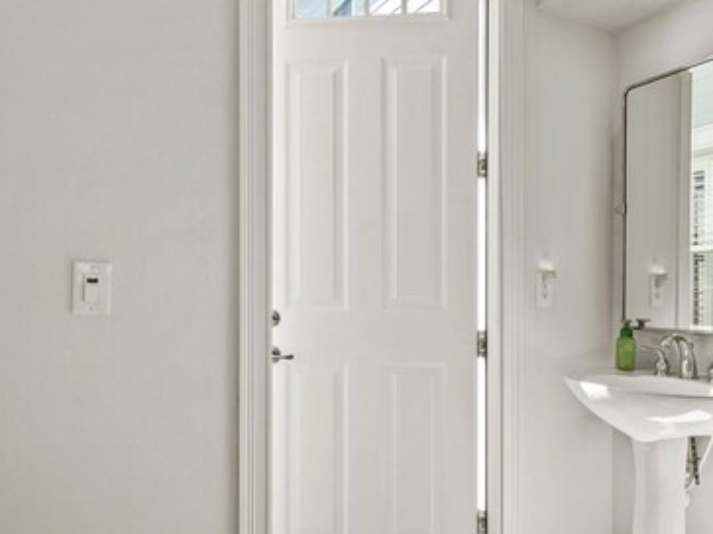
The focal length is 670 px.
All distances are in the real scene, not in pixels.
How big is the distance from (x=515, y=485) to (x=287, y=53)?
161cm

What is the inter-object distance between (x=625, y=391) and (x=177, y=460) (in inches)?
46.5

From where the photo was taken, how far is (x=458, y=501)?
7.18 ft

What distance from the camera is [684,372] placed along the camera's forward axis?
2.02m

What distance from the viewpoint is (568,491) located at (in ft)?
7.51

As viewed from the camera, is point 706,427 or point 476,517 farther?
point 476,517

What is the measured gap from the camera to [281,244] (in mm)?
2293

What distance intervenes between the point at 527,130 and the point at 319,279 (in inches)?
33.5

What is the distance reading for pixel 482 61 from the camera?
7.38 ft

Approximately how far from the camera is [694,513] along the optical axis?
2057 mm

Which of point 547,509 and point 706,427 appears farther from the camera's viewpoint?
point 547,509

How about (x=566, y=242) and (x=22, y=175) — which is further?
(x=566, y=242)

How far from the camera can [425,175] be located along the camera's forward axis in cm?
222

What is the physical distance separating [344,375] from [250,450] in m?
0.58

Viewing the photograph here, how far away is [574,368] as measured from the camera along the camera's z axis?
2.30 metres

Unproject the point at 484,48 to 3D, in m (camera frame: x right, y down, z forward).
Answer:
(0.43, -0.73, 2.25)

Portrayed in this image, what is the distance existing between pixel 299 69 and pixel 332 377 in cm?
103

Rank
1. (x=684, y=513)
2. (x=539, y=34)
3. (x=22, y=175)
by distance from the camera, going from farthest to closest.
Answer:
1. (x=539, y=34)
2. (x=684, y=513)
3. (x=22, y=175)

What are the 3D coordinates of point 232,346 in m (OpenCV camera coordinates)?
(-0.31, 0.20, 1.73)

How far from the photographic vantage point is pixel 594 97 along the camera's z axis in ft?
7.77

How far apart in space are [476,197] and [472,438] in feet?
2.63

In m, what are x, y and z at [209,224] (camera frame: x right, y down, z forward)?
(-0.36, -0.10, 1.71)

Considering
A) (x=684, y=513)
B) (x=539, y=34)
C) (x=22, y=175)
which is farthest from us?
(x=539, y=34)
